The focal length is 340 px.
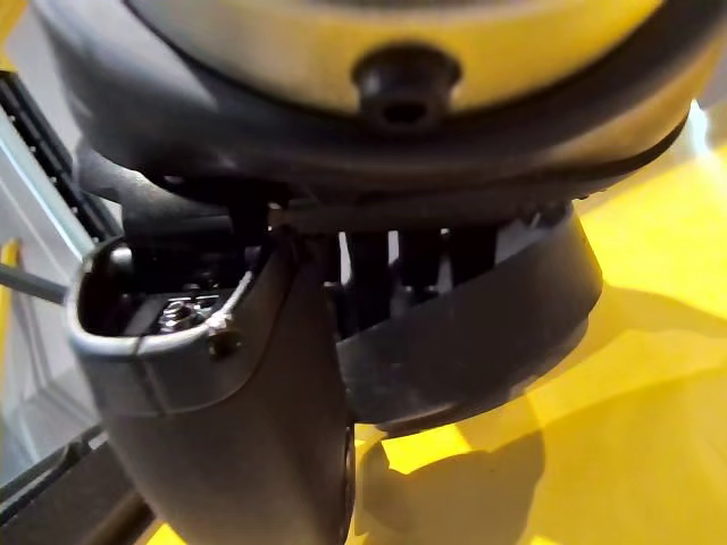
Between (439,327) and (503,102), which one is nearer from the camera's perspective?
(503,102)

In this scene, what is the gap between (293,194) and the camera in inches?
2.45

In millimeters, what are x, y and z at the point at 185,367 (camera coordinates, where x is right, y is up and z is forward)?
(-25, -12, 47)

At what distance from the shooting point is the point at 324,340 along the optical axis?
2.75 inches

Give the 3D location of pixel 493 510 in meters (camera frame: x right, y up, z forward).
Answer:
(0.036, -0.068, 0.099)

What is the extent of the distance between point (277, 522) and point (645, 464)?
74 mm

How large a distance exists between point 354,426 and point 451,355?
3.5 cm

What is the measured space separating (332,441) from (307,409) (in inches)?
0.49

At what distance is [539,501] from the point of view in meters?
0.074

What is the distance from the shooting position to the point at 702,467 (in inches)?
2.63

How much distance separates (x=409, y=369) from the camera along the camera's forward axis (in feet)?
0.316

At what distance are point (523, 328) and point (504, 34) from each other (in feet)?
0.237

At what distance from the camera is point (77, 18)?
4.6 centimetres

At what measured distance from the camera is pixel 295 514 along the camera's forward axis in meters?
0.062

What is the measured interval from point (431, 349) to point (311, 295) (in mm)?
43

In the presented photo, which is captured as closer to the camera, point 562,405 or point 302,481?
point 302,481

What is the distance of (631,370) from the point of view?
12.3 centimetres

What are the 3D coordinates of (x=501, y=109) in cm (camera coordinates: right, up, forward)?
(2.0, 2.5, 5.2)

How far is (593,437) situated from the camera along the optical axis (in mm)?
79

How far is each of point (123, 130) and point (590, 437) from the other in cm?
11.1
